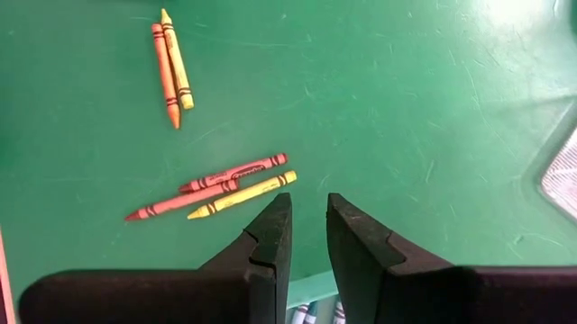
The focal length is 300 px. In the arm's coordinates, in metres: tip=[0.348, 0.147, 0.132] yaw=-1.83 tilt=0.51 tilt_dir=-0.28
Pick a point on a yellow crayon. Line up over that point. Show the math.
Yellow crayon: at (281, 180)
Where the gripper would land: (297, 206)
Error right in the picture ≈ -0.013 m
Error up in the picture ≈ 0.021 m
Picture right, in the arm's axes = (cos(yaw), sin(yaw)) = (cos(-1.83), sin(-1.83)) = (-0.256, -0.967)
Picture up, in the arm's axes = (-sin(yaw), cos(yaw)) = (0.967, -0.256)
Move = error right · picture right + error up · picture up = -0.013 · (-0.256, -0.967) + 0.021 · (0.967, -0.256) = (0.024, 0.007) m
Target = tip + move = (0.348, 0.147) + (0.024, 0.007) = (0.372, 0.154) m
Distance to move = √(0.024² + 0.007²) = 0.025 m
Lined up to begin with (within 0.02 m)? 0.025 ≥ 0.02, so no
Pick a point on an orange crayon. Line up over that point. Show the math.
Orange crayon: at (157, 27)
Where the gripper would land: (297, 206)
Error right in the picture ≈ -0.120 m
Error up in the picture ≈ 0.150 m
Picture right, in the arm's axes = (cos(yaw), sin(yaw)) = (cos(-1.83), sin(-1.83)) = (-0.256, -0.967)
Picture up, in the arm's axes = (-sin(yaw), cos(yaw)) = (0.967, -0.256)
Move = error right · picture right + error up · picture up = -0.120 · (-0.256, -0.967) + 0.150 · (0.967, -0.256) = (0.176, 0.078) m
Target = tip + move = (0.348, 0.147) + (0.176, 0.078) = (0.524, 0.225) m
Distance to move = √(0.176² + 0.078²) = 0.193 m
Lined up to begin with (within 0.02 m)? 0.193 ≥ 0.02, so no
